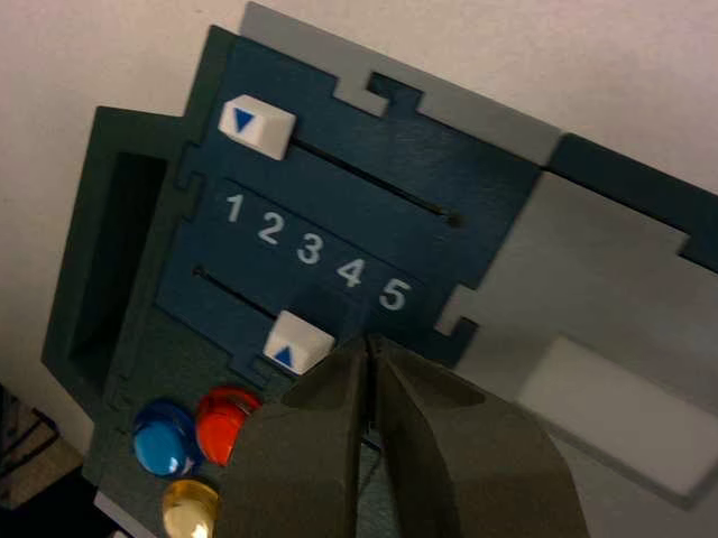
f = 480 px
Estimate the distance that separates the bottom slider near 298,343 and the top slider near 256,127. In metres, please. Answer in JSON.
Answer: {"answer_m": 0.064}
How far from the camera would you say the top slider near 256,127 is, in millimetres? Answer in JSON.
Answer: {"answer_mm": 133}
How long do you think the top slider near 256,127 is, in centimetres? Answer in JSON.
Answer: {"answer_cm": 2.0}
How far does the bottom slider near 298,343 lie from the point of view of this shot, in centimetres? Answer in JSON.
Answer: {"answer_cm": 14.3}
